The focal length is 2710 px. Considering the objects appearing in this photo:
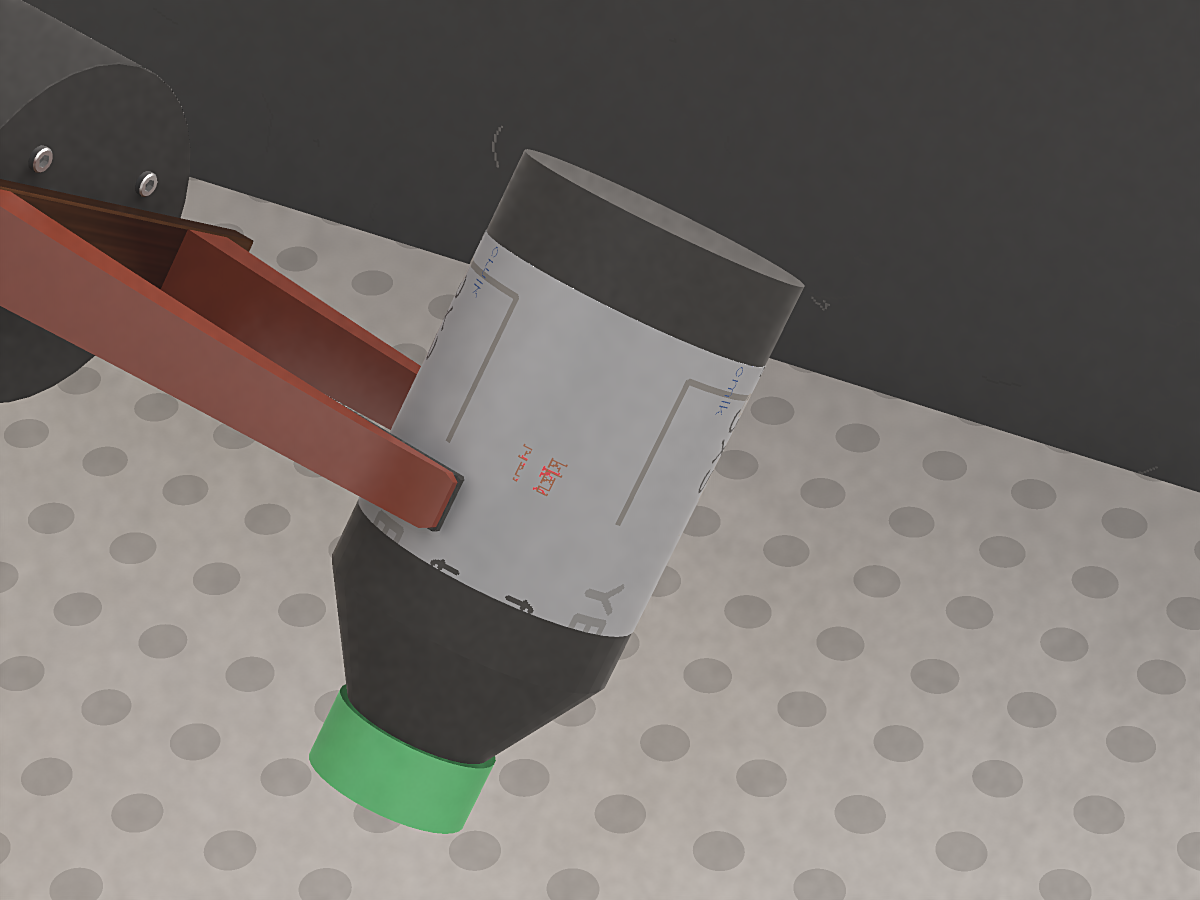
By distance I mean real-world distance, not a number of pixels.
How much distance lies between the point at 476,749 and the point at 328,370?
9.2cm

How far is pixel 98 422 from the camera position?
2.465 feet

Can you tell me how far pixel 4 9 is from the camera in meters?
0.504

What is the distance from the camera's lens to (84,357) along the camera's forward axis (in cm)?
53.3

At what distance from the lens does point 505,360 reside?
0.440m

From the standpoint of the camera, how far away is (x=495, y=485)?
0.440 meters

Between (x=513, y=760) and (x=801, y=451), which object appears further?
(x=801, y=451)

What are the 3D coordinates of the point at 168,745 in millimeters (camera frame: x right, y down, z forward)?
(-105, 72, 661)

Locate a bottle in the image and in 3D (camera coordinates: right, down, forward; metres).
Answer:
[559, 487], at (-0.007, 0.006, 0.439)

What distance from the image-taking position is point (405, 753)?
459 millimetres

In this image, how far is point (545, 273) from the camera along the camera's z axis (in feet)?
1.437

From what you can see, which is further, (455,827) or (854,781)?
(854,781)

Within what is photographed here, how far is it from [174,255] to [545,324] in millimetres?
121

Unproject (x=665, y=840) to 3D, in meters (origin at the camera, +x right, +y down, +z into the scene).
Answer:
(0.016, 0.092, 0.641)

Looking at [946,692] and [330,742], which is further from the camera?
[946,692]

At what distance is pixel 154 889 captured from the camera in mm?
627

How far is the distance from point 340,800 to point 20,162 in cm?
21.5

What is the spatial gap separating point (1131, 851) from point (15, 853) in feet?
0.862
